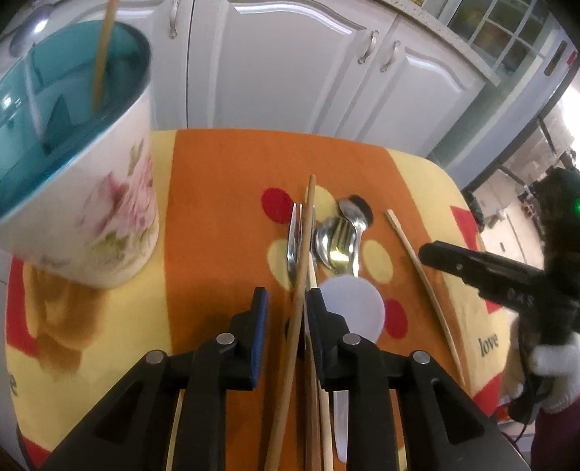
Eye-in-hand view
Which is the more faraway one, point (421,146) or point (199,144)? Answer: point (421,146)
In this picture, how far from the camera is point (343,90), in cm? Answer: 53.1
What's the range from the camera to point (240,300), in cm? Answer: 14.9
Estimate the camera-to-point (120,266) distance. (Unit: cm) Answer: 11.0
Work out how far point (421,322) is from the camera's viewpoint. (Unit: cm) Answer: 17.7
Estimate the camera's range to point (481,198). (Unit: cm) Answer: 142.1
